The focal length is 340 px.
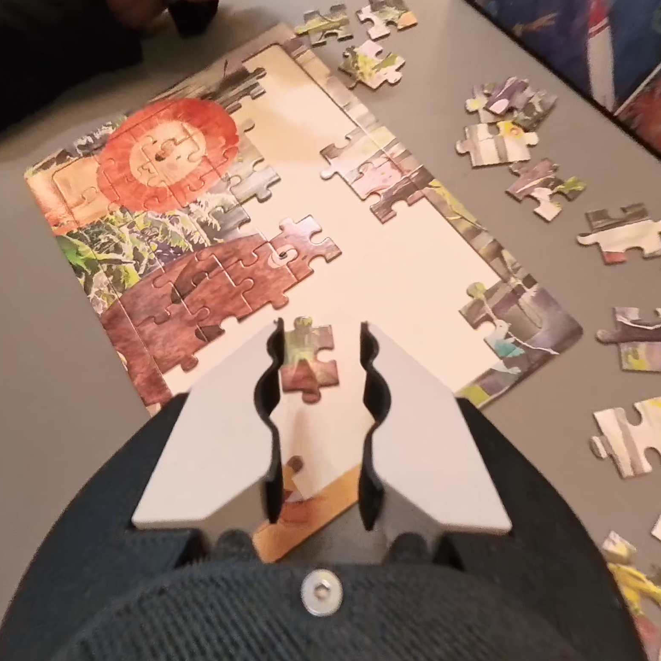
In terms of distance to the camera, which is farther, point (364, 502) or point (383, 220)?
point (383, 220)

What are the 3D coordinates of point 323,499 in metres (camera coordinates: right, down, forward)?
(-0.003, 0.084, 0.165)

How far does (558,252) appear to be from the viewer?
7.87 inches

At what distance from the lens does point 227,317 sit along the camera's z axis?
0.201 m

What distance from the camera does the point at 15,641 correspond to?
0.044 metres

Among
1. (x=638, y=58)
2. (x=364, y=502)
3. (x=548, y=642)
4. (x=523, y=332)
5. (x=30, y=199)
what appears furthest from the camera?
(x=30, y=199)

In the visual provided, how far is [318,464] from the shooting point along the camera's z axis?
17.1 centimetres

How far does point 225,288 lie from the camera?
0.206 meters

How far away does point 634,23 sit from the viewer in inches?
7.98

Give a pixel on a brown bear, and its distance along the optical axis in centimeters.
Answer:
(198,295), 20.6 centimeters

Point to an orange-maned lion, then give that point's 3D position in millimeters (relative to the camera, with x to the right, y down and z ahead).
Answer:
(169, 153), at (-110, -120, 243)

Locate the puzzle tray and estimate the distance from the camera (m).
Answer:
(380, 264), 0.205 m

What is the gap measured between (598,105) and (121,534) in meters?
0.320

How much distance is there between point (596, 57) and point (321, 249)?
0.199 metres

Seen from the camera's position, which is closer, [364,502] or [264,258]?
[364,502]

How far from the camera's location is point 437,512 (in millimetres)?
63

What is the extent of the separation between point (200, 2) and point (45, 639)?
0.351 m

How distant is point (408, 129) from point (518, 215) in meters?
0.091

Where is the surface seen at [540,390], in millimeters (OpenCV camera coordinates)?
(107, 31, 176)

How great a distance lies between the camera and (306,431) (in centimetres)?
17.6
